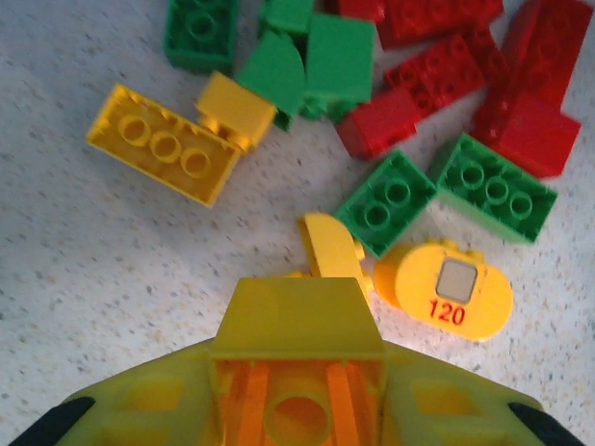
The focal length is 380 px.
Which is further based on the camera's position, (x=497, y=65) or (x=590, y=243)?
(x=590, y=243)

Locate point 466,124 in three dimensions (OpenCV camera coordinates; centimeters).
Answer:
(9.8, -5.7, 21.8)

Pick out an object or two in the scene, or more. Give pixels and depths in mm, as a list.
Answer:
- long yellow brick (164, 156): 176 mm

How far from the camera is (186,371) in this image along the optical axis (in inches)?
2.85

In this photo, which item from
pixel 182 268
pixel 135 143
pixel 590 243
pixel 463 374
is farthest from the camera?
pixel 590 243

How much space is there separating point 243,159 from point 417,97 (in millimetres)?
95

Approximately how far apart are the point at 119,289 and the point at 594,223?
0.278 metres

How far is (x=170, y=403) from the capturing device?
71mm

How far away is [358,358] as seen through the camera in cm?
7.1

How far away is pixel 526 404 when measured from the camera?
62 mm

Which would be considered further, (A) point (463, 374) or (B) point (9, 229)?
(B) point (9, 229)

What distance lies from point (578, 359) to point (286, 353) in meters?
0.238

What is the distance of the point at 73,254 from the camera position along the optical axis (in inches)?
7.42

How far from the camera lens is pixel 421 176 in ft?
0.622

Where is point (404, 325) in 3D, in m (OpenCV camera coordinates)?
(0.061, 0.058, 0.212)

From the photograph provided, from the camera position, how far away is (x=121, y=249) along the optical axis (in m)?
0.192

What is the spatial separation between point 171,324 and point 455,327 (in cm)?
14.3

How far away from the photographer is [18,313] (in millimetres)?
185
